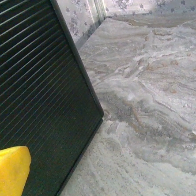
How far must the arm move sideways so the gripper is aligned with the large black ribbed case at (22, 72)? No need to be exact. 7cm left, roughly.
how much further does the gripper need to advance to be level with the large black ribbed case at (22, 72)
No need to be exact. Looks like 5cm.
Based on the wrist camera, what up or down move of the end effector aligns it with the large black ribbed case at (22, 72)? No need to be exact. 3cm up in the tool frame.
